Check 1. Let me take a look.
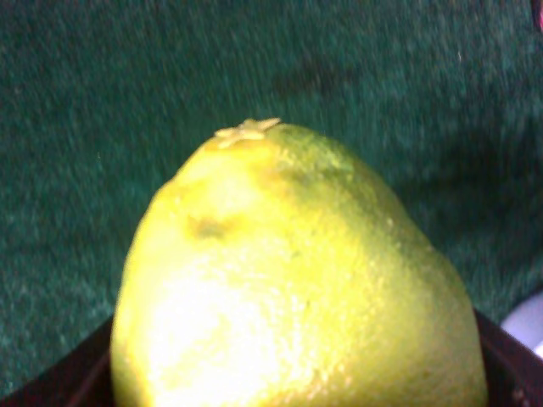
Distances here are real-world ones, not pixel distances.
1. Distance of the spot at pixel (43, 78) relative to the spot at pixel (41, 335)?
Approximately 16.1 centimetres
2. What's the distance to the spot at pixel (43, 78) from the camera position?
Approximately 29.1 centimetres
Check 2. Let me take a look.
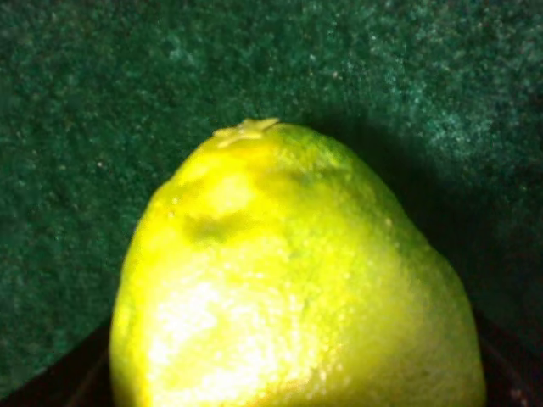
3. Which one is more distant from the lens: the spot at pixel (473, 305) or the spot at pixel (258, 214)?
The spot at pixel (473, 305)
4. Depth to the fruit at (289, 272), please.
Approximately 7.3 centimetres
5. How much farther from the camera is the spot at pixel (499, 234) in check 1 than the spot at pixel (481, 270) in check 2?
16.6 centimetres
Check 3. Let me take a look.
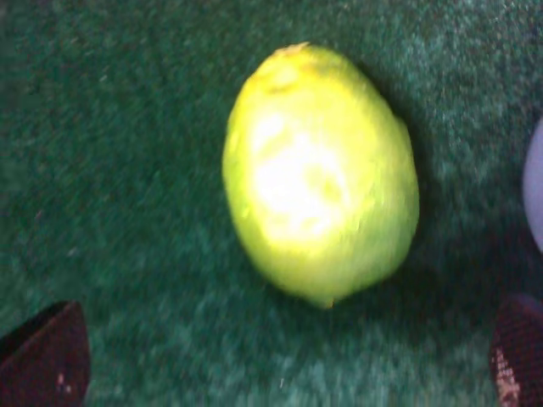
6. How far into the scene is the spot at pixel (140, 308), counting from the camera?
Approximately 21.7 centimetres
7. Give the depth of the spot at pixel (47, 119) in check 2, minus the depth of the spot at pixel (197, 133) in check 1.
-17.1 centimetres
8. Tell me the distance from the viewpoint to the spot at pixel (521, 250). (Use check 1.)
Approximately 29.7 centimetres
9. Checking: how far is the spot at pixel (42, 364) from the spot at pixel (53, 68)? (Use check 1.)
Approximately 18.8 centimetres
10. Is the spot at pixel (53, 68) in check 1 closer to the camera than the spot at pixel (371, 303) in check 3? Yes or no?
No
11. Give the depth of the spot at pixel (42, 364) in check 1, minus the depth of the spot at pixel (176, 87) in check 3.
14.4 centimetres
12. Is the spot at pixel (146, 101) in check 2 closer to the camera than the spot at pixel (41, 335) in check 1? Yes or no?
Yes
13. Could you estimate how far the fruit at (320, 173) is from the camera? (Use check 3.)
Approximately 14.6 centimetres
